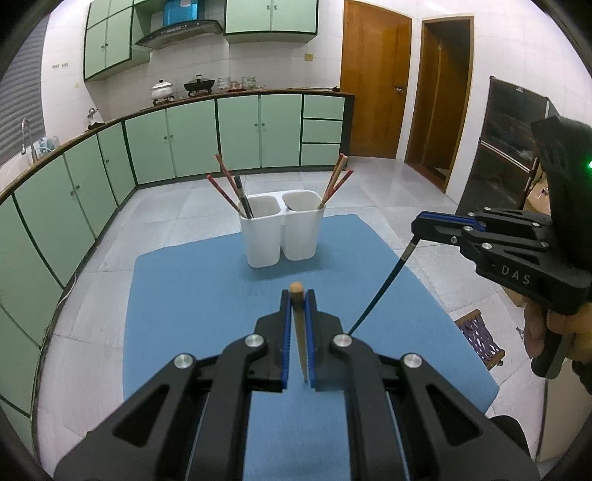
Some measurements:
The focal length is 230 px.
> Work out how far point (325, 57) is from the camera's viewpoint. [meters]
1.837 m
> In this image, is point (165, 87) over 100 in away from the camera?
Nope
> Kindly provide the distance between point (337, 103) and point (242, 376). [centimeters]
215.0 cm
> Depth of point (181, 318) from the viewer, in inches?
13.6 in
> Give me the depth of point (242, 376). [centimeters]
6.3 cm
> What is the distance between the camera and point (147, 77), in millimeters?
1570 mm
